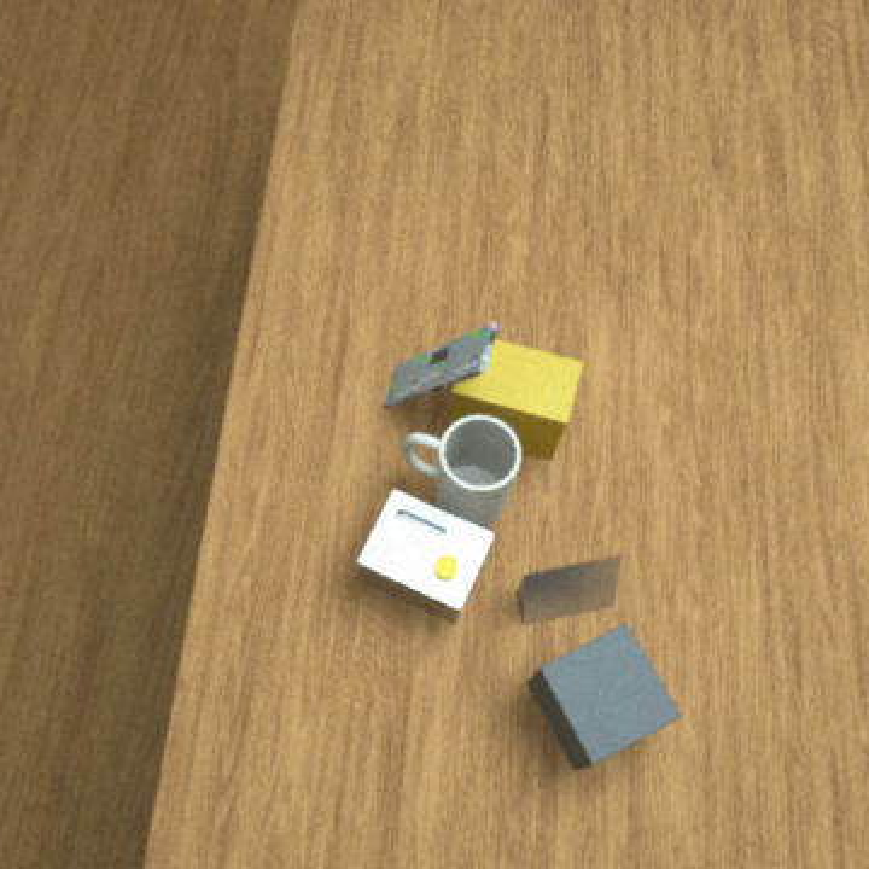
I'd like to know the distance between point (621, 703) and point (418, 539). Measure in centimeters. 20.4
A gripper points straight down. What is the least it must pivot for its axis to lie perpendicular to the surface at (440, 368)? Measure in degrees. 57
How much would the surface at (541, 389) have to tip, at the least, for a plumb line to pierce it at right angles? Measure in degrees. 0
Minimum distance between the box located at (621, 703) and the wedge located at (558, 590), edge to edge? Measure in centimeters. 2.7
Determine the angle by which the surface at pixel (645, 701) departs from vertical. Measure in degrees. 90
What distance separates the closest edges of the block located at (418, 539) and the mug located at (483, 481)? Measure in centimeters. 1.0
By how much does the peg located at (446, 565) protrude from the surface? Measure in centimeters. 1.3
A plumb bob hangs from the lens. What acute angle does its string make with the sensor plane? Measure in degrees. 67
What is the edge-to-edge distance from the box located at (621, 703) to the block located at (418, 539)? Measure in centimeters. 7.7
